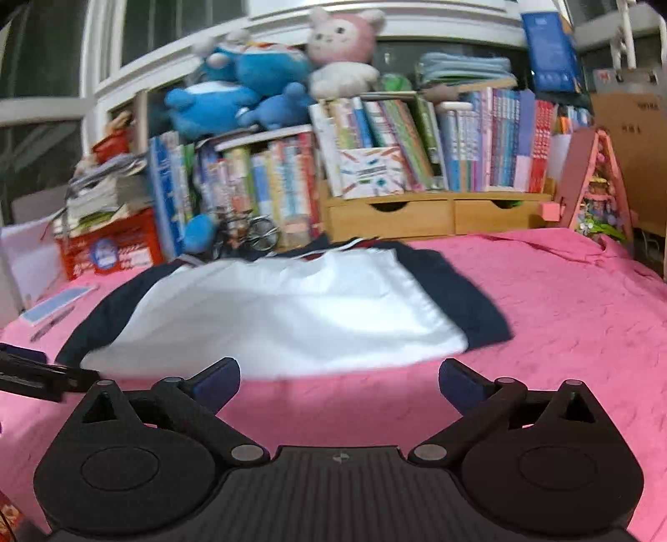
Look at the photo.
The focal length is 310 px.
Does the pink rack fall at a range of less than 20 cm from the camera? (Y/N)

N.

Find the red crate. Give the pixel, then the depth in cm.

x=113, y=250, 57.9 cm

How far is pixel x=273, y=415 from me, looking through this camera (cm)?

20.9

